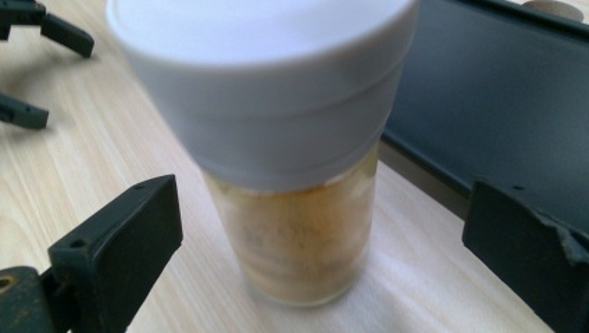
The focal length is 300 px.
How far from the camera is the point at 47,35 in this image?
9.94 inches

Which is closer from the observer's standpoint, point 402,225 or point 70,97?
point 402,225

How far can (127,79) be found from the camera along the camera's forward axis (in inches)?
9.95

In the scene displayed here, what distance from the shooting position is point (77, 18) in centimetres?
31.8

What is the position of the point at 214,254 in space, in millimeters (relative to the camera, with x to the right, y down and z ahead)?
(-44, 49, 165)

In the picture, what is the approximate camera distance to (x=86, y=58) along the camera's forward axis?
0.274 metres

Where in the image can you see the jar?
(292, 160)

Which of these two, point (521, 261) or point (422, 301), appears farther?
point (422, 301)

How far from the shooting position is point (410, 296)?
0.488 ft

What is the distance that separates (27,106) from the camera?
7.96 inches

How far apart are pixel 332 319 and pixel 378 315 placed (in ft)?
0.073

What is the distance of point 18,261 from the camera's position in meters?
0.165

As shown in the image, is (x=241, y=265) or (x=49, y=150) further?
(x=49, y=150)

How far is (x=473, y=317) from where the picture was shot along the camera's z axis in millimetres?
138

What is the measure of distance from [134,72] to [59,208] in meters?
0.129

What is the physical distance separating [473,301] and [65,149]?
0.267 metres

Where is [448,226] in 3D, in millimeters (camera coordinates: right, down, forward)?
(86, 34, 168)

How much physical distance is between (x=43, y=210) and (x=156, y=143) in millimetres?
76
